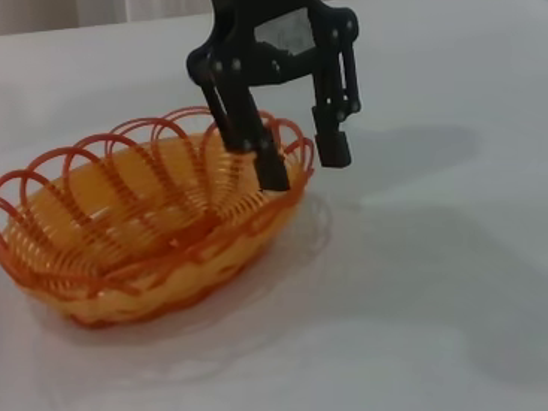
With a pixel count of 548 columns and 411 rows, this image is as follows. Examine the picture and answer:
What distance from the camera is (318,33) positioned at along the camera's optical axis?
413 millimetres

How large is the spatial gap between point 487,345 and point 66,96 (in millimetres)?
396

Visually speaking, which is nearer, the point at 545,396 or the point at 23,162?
the point at 545,396

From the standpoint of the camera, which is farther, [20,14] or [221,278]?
[20,14]

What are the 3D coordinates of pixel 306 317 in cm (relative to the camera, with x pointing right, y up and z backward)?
(1.5, -5.2, -41.4)

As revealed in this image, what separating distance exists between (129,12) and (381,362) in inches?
57.20

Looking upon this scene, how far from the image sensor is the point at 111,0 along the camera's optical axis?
188.4 cm

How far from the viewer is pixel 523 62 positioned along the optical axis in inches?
27.44

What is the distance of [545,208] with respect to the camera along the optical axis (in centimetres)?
49.7

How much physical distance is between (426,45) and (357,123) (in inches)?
6.60

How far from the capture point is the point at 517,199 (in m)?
0.507

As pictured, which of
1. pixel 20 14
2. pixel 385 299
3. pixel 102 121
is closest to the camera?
pixel 385 299

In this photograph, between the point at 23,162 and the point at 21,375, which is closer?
the point at 21,375

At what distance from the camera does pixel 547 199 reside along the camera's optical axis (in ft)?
1.660

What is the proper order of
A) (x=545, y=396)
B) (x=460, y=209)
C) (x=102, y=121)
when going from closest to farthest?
(x=545, y=396) < (x=460, y=209) < (x=102, y=121)

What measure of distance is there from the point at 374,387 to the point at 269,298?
7.9 cm

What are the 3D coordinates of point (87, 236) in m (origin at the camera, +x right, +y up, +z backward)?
(-0.097, -0.016, -0.470)

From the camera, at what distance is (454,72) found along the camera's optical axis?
0.682 m

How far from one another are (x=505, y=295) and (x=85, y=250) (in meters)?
0.209

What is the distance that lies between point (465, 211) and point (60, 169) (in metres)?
0.243

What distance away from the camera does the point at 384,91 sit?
65.3 cm

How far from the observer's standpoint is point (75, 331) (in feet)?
1.353

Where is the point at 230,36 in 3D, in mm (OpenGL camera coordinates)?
(-19, 73, -392)
